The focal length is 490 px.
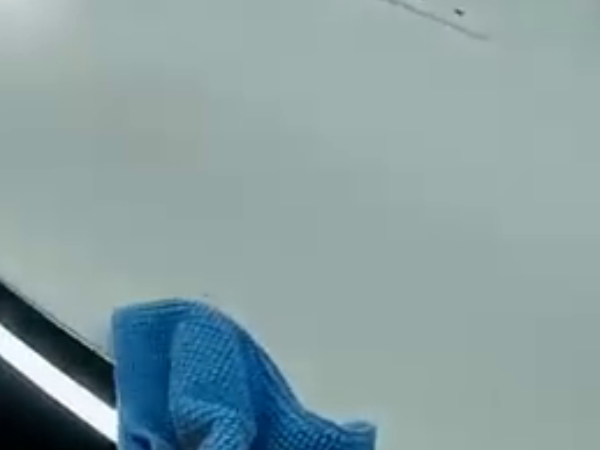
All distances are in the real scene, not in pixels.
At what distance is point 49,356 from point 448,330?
138mm

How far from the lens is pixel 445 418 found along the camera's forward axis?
150 mm

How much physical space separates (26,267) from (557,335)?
8.28 inches

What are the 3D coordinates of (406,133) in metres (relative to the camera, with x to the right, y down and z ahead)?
(0.055, -0.046, 0.244)

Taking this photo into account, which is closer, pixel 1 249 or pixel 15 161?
pixel 1 249

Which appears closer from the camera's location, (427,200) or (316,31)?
(427,200)

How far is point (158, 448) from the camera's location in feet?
0.36

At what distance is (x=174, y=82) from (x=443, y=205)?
0.479 ft

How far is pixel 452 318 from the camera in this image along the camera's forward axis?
0.18m

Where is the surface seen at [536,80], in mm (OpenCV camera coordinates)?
(181, -107, 325)

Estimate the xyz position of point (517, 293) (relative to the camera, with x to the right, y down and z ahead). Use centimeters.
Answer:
(9.3, 2.7, 19.1)

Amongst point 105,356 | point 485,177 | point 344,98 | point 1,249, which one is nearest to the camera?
point 105,356

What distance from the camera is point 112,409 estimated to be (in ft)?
0.42

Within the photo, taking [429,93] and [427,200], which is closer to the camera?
[427,200]

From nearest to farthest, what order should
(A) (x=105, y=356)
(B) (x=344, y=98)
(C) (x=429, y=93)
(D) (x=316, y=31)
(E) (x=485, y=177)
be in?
(A) (x=105, y=356) < (E) (x=485, y=177) < (B) (x=344, y=98) < (C) (x=429, y=93) < (D) (x=316, y=31)

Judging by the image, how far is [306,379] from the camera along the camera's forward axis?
0.15 m

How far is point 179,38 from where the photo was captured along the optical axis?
273mm

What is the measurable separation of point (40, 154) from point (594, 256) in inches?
10.61

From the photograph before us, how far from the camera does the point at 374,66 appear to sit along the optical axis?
28.5 cm

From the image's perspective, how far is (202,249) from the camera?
0.18 m

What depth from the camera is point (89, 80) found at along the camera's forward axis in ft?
0.77

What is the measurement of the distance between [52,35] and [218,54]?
0.355 ft

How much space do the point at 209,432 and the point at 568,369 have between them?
0.15 metres
